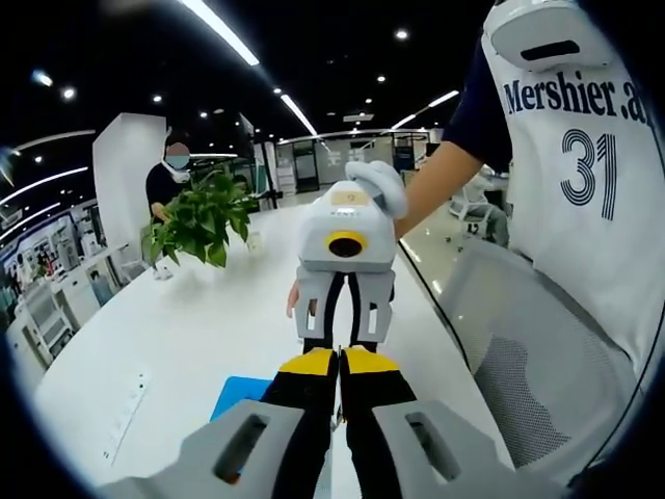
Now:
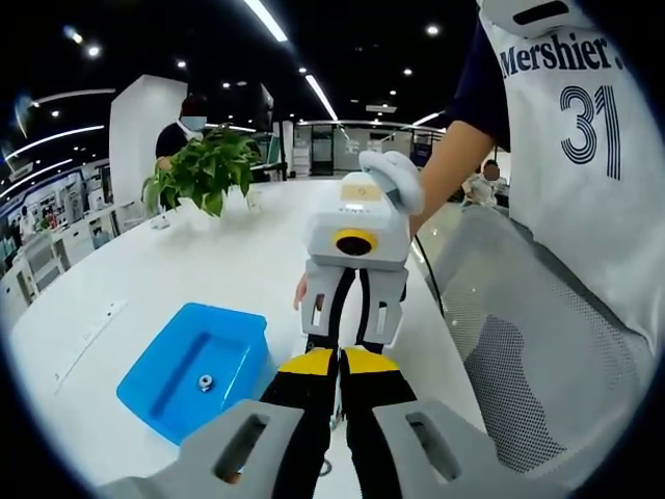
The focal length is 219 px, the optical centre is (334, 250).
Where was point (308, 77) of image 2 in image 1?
[283, 97]
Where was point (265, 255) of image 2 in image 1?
[280, 304]
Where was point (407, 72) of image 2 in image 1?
[381, 79]
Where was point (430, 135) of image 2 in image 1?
[410, 136]
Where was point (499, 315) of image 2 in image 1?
[503, 336]
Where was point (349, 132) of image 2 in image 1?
[330, 144]
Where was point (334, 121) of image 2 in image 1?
[313, 136]
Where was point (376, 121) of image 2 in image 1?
[355, 130]
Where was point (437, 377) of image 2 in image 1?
[457, 401]
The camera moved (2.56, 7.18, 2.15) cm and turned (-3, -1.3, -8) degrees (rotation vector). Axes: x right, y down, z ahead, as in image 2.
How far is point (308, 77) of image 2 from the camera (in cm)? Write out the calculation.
In image 1: (283, 97)
Lens distortion: too large to triangulate
Depth ≈ 302.2 cm
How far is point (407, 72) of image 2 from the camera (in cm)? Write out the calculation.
In image 1: (381, 79)
Lens distortion: too large to triangulate
Depth ≈ 277.3 cm
